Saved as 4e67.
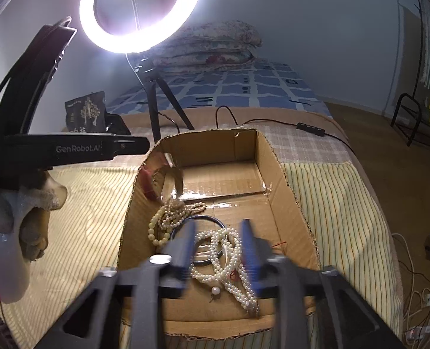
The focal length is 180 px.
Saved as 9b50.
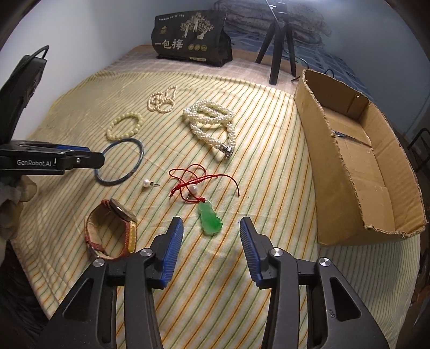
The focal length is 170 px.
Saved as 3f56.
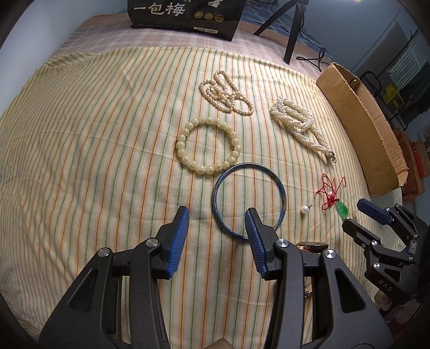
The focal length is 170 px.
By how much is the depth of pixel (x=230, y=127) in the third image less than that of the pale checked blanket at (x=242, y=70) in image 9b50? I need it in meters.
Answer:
0.149 m
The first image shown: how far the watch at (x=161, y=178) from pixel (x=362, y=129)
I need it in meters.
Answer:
1.439 m
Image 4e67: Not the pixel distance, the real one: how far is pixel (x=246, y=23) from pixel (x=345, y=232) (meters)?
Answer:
1.086 m
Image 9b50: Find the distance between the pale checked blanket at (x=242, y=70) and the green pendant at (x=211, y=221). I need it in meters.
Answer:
0.333 m
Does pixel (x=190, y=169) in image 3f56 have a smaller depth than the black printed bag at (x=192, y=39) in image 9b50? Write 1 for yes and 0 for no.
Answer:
1
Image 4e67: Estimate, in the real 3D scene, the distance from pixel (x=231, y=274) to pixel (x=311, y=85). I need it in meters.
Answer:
1.653 m
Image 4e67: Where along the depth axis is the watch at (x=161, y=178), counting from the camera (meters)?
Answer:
0.281 m
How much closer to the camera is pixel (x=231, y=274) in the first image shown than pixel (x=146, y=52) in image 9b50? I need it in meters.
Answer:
0.258 m
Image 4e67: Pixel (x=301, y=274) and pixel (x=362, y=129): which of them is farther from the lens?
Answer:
Pixel (x=362, y=129)
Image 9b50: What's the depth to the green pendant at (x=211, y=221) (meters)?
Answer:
0.140 m
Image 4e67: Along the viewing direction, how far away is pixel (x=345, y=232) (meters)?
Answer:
0.191 m
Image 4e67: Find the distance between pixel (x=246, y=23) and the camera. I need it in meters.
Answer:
0.755 m
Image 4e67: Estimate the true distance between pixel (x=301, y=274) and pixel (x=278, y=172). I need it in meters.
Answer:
0.158 m
